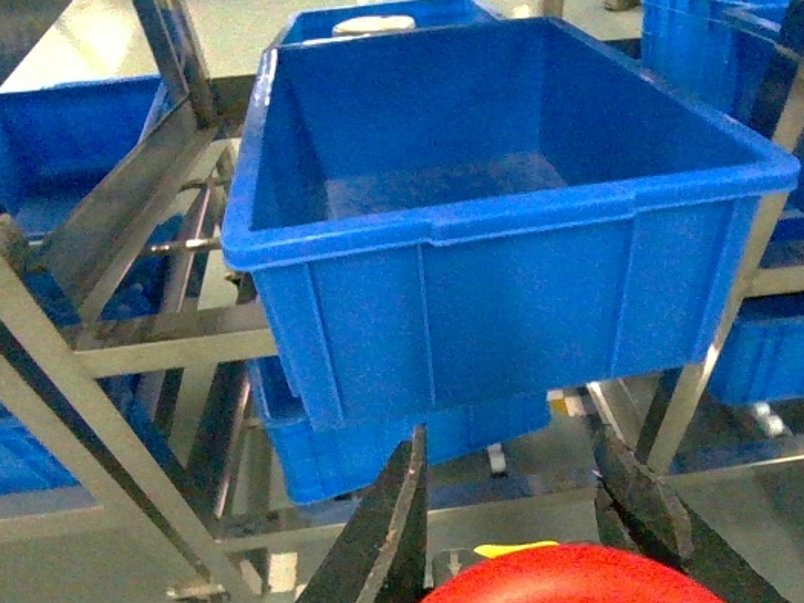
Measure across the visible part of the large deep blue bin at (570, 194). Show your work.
Actual span ≈ 34.5 cm
Endpoints: (223, 251), (792, 158)
Span in the image = sqrt((792 - 223)^2 + (251 - 158)^2) = 577 px
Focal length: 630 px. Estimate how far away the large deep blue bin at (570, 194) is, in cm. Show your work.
Depth = focal length * actual span / span in the image = 630 * 34.5 / 577 = 37.7 cm
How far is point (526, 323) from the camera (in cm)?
41.8
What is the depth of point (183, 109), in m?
1.066
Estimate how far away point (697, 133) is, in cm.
46.7
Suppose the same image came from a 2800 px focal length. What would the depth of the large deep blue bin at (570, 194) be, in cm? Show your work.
Depth = focal length * actual span / span in the image = 2800 * 34.5 / 577 = 167.4 cm
